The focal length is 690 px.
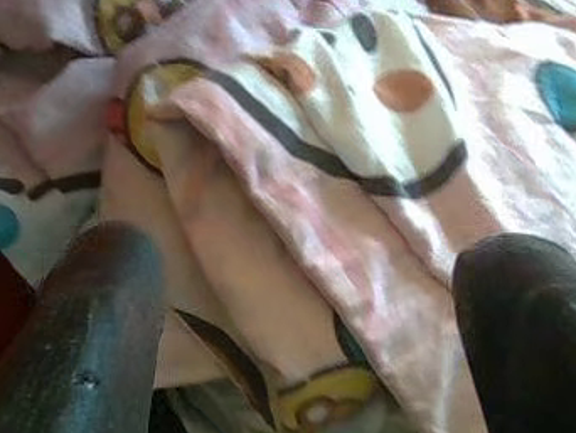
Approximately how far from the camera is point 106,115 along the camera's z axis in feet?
1.30

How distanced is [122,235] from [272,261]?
23.9cm

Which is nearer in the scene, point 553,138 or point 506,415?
point 506,415

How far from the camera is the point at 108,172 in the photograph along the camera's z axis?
0.37m

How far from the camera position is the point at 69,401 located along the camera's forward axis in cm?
6.0

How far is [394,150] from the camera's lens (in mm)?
352

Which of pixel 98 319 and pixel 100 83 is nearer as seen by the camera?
pixel 98 319

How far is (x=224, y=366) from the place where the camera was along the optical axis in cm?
36.4

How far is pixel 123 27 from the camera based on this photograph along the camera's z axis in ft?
1.38

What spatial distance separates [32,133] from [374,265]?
0.716 ft

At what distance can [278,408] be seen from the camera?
344 mm

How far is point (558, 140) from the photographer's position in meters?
0.41

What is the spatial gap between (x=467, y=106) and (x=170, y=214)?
0.597ft

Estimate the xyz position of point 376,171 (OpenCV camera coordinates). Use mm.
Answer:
(43, -22, 343)

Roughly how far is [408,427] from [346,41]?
211mm

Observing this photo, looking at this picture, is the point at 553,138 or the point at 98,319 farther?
the point at 553,138

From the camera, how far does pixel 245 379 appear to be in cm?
35.8

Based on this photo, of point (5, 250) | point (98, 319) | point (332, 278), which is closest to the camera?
point (98, 319)

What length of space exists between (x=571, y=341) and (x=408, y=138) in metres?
0.29

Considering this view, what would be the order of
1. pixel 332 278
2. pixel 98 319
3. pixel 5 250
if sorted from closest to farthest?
pixel 98 319
pixel 332 278
pixel 5 250

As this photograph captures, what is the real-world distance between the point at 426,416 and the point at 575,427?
27.7 cm

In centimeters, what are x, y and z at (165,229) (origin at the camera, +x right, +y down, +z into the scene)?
(-6.5, 0.7, 35.4)

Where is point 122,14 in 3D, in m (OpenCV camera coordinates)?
(-0.104, -0.125, 0.419)
